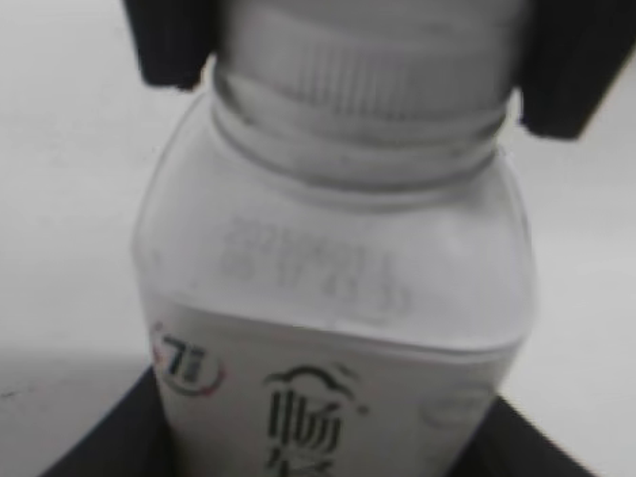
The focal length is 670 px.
Prompt: Find the depth of the spot at (x=349, y=245). Measure in centimeters. A rough figure will do.
Response: Seen from the camera, the spot at (x=349, y=245) lies at a depth of 9 centimetres.

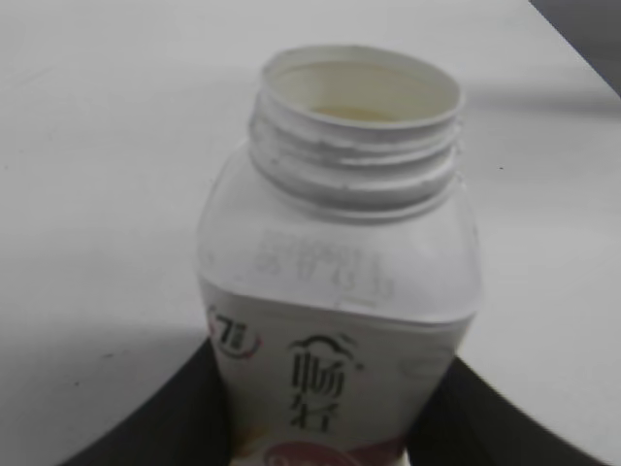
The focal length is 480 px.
Prompt: Find the depth of the spot at (x=14, y=78). Measure in centimeters. A rough figure will do.
Response: Seen from the camera, the spot at (x=14, y=78) lies at a depth of 30 centimetres.

